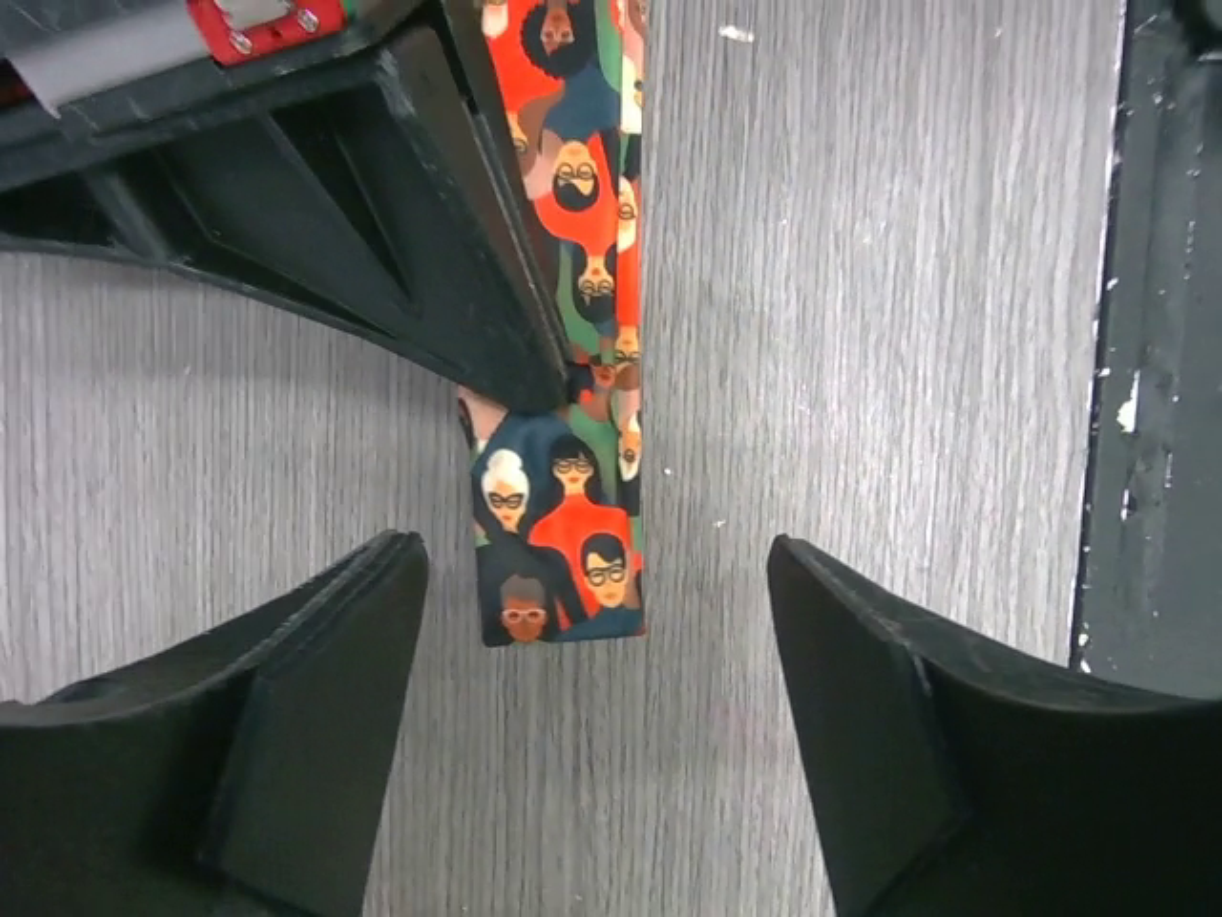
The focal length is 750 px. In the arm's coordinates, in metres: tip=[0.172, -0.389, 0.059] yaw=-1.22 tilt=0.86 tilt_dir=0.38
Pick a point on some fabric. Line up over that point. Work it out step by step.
Fabric: at (554, 476)
Going straight down, the gripper lands at: (601, 540)
Error right in the picture ≈ -0.011 m
Error up in the picture ≈ 0.015 m
Picture right, in the arm's axes = (cos(yaw), sin(yaw)) = (cos(-1.22), sin(-1.22)) = (0.344, -0.939)
Picture up, in the arm's axes = (-sin(yaw), cos(yaw)) = (0.939, 0.344)
Move = error right × picture right + error up × picture up = -0.011 × (0.344, -0.939) + 0.015 × (0.939, 0.344) = (0.010, 0.015) m
Goal = tip + move = (0.172, -0.389) + (0.010, 0.015) = (0.182, -0.374) m
Distance to move = √(0.010² + 0.015²) = 0.018 m
Lined up before moving (within 0.02 m)? 0.018 < 0.02, so yes
